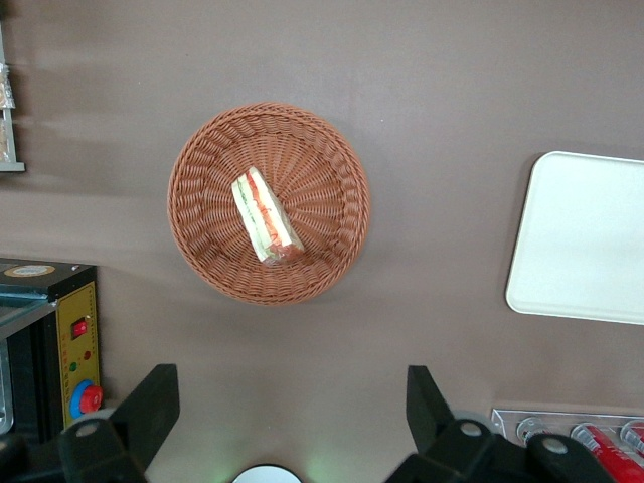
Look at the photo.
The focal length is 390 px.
In camera coordinates, pixel column 360, row 178 has a depth of 55.4 cm.
By my estimate, pixel column 398, row 279 is 64.3 cm from the camera.
Pixel column 96, row 105 sits 58.1 cm from the camera.
Seen from the camera, pixel column 405, row 124 lies at a depth of 59.1 cm.
The estimated depth of pixel column 479, row 219 from the camera is 62.3 cm.
By my estimate, pixel column 462, row 278 is 64.3 cm from the camera.
